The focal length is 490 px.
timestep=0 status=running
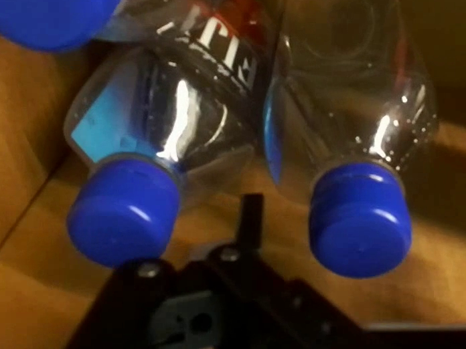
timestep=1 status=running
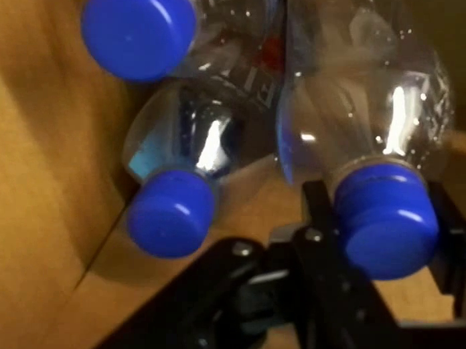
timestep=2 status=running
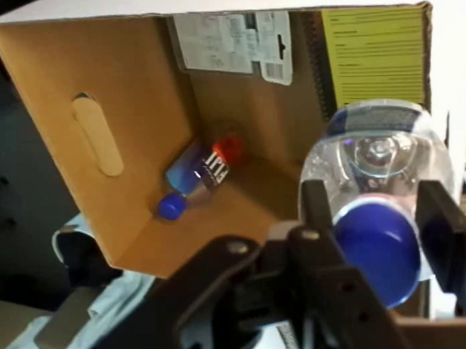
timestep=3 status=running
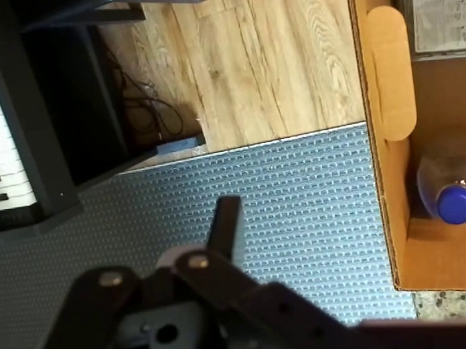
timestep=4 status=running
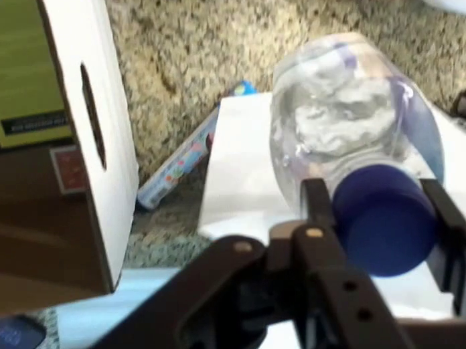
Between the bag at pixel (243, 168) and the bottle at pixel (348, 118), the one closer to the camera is the bottle.
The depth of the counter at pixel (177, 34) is 64.8 cm.
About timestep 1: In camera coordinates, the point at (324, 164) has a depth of 17.2 cm.
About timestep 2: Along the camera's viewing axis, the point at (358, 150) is 18.3 cm out.
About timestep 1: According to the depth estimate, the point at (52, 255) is 21.2 cm from the camera.
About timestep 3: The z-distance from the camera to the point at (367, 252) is 154.8 cm.
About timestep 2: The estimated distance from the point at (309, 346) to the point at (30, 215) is 311.3 cm.
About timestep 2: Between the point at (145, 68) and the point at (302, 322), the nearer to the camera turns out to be the point at (302, 322).
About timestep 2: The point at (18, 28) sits 48.4 cm from the camera.
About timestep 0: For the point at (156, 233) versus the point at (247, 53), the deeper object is the point at (247, 53).
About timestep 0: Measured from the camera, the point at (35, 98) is 23.1 cm away.
